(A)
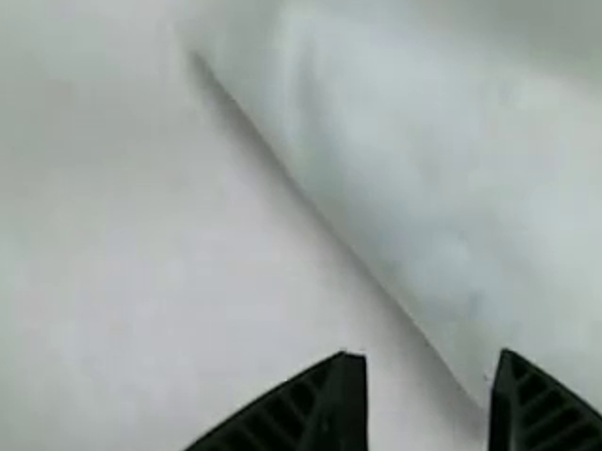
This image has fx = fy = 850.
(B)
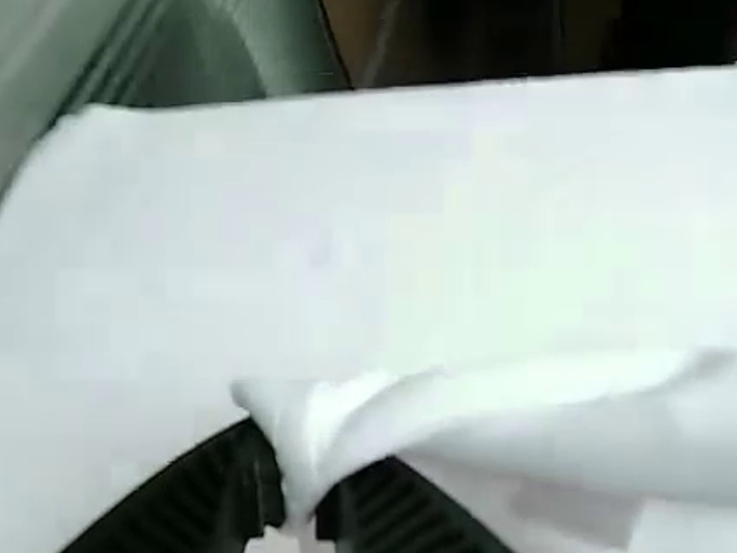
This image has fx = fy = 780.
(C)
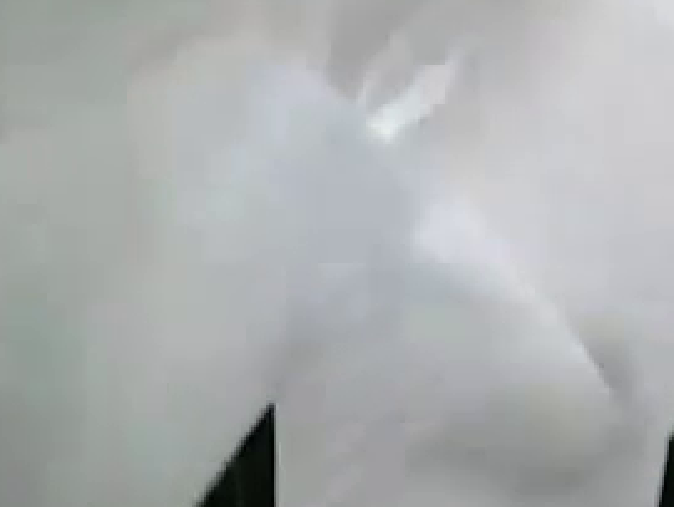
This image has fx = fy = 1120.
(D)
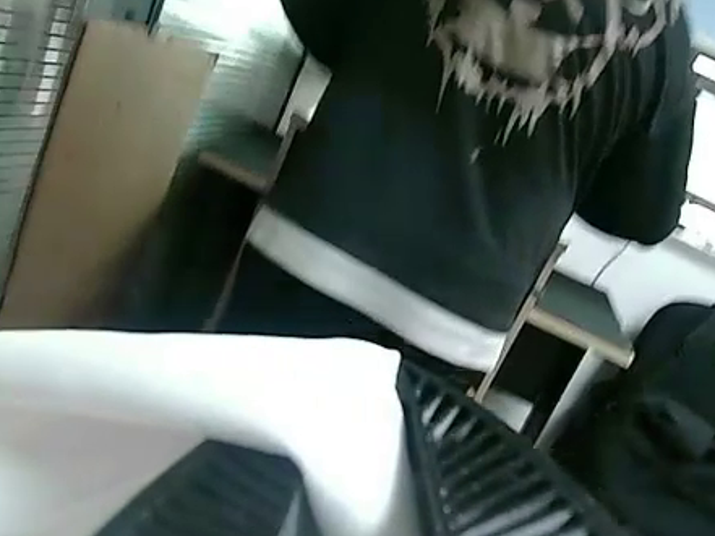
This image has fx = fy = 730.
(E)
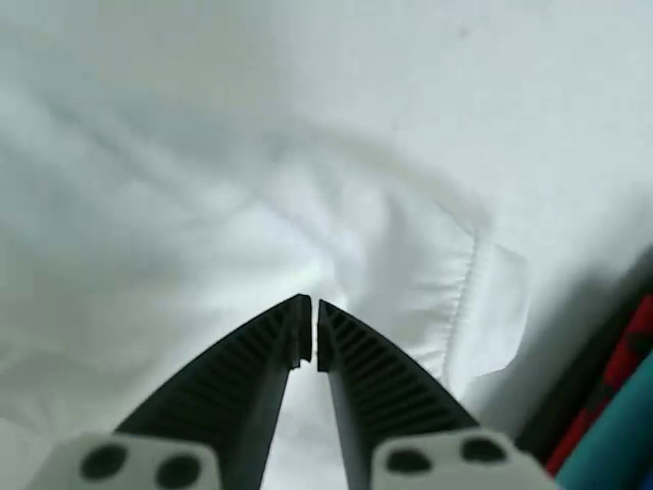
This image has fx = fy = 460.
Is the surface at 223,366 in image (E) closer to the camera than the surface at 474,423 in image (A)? yes
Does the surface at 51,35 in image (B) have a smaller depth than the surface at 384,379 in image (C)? no
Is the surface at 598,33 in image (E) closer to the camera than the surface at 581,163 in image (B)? yes
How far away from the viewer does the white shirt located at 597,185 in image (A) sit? 18.3 cm
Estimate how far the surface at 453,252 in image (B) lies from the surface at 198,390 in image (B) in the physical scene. 17.8 cm
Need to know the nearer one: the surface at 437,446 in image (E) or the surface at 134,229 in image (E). the surface at 437,446 in image (E)
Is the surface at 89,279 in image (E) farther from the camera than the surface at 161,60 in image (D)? no
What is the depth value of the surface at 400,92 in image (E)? 17.9 cm
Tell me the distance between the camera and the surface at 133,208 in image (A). 19.9 cm
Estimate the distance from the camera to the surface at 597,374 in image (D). 244.8 cm
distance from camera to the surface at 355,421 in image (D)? 11.8 cm
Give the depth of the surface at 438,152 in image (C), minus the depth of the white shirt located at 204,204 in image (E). -3.3 cm
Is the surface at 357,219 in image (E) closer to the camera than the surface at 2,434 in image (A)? yes
